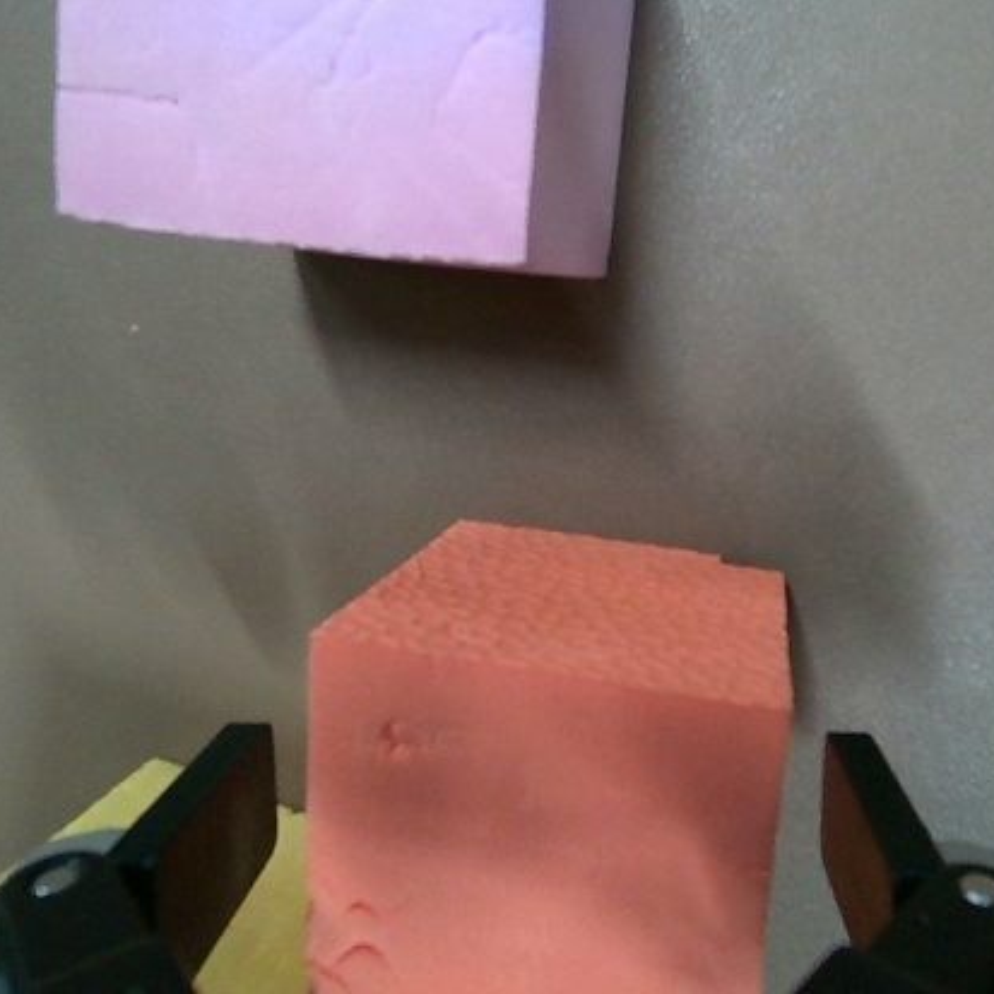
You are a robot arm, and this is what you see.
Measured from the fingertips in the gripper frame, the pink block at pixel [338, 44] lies 2.0cm left, 11.0cm up and 5.1cm back.
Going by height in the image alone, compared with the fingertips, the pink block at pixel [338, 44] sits higher.
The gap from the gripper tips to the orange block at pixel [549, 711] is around 6.1cm.
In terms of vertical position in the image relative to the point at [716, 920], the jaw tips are further up.
